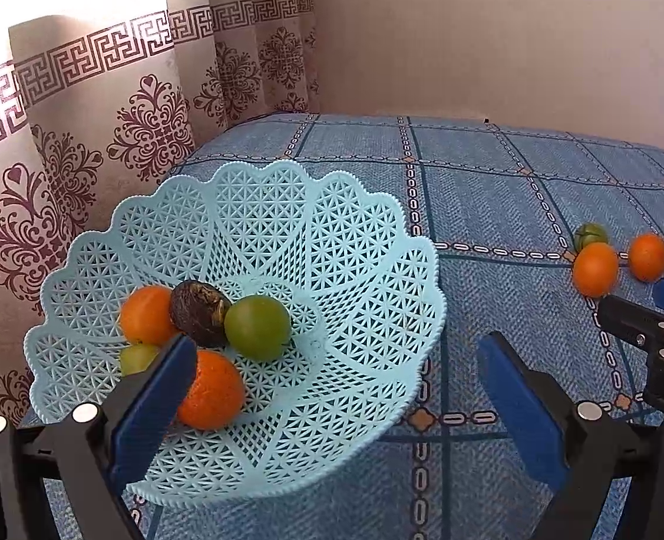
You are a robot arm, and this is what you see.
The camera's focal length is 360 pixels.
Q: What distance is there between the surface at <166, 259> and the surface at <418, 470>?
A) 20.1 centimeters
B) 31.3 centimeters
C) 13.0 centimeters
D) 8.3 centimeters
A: A)
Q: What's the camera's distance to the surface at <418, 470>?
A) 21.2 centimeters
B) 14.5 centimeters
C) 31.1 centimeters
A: B)
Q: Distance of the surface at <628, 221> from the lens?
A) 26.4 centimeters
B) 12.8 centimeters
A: A)
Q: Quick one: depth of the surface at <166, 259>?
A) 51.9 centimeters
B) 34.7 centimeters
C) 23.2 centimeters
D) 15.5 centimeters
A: C)
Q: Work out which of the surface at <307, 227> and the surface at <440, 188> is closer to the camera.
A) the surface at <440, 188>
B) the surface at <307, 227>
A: B)
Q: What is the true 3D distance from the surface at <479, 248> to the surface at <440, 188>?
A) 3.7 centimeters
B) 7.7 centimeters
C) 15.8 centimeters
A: B)
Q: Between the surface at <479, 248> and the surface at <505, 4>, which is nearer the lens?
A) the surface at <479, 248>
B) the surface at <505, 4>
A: A)
